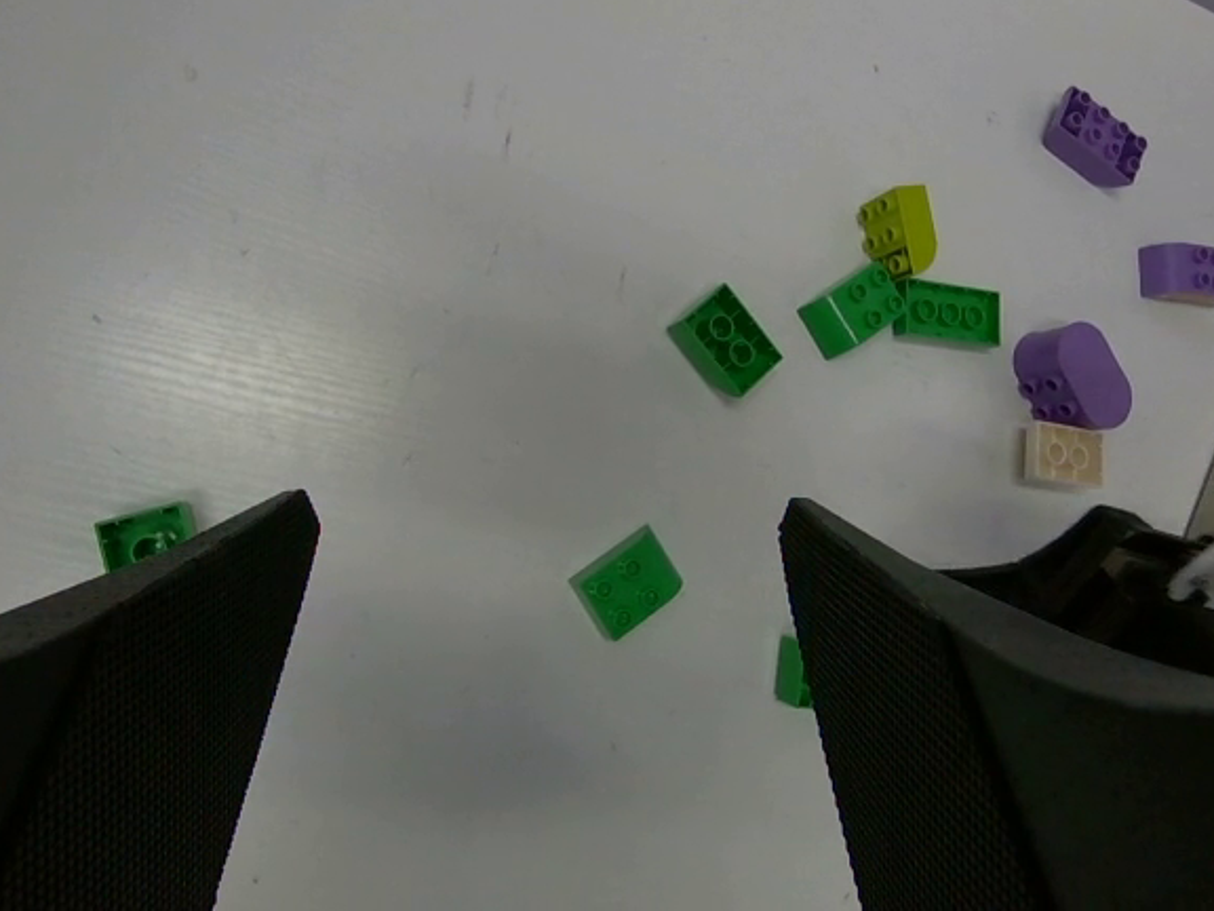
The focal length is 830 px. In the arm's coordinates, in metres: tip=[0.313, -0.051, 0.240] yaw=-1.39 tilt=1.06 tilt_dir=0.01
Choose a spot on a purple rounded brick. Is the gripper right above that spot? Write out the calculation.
Purple rounded brick: at (1073, 382)
Where the gripper would land: (414, 524)
Offset right in the picture: about 0.347 m
Offset up in the picture: about 0.081 m
Picture right, in the arm's axes = (cos(yaw), sin(yaw)) = (cos(-1.39), sin(-1.39)) = (0.180, -0.984)
Picture up, in the arm's axes = (-sin(yaw), cos(yaw)) = (0.984, 0.180)
Move = offset right * picture right + offset up * picture up = 0.347 * (0.180, -0.984) + 0.081 * (0.984, 0.180) = (0.142, -0.327) m
Target = tip + move = (0.313, -0.051) + (0.142, -0.327) = (0.455, -0.378) m
Length of the move = sqrt(0.142^2 + (-0.327)^2) = 0.357 m
Lined up (within 0.02 m)? 0.357 >= 0.02, so no
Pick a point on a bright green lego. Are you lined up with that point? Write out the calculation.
Bright green lego: at (717, 336)
Where the gripper would land: (414, 524)
Offset right in the picture: about 0.142 m
Offset up in the picture: about 0.094 m
Picture right, in the arm's axes = (cos(yaw), sin(yaw)) = (cos(-1.39), sin(-1.39)) = (0.180, -0.984)
Picture up, in the arm's axes = (-sin(yaw), cos(yaw)) = (0.984, 0.180)
Move = offset right * picture right + offset up * picture up = 0.142 * (0.180, -0.984) + 0.094 * (0.984, 0.180) = (0.118, -0.123) m
Target = tip + move = (0.313, -0.051) + (0.118, -0.123) = (0.431, -0.174) m
Length of the move = sqrt(0.118^2 + (-0.123)^2) = 0.170 m
Lined up (within 0.02 m)? 0.170 >= 0.02, so no
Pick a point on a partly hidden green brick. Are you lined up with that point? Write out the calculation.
Partly hidden green brick: at (962, 315)
Where the gripper would land: (414, 524)
Offset right in the picture: about 0.292 m
Offset up in the picture: about 0.118 m
Picture right, in the arm's axes = (cos(yaw), sin(yaw)) = (cos(-1.39), sin(-1.39)) = (0.180, -0.984)
Picture up, in the arm's axes = (-sin(yaw), cos(yaw)) = (0.984, 0.180)
Move = offset right * picture right + offset up * picture up = 0.292 * (0.180, -0.984) + 0.118 * (0.984, 0.180) = (0.169, -0.266) m
Target = tip + move = (0.313, -0.051) + (0.169, -0.266) = (0.482, -0.317) m
Length of the move = sqrt(0.169^2 + (-0.266)^2) = 0.315 m
Lined up (within 0.02 m)? 0.315 >= 0.02, so no
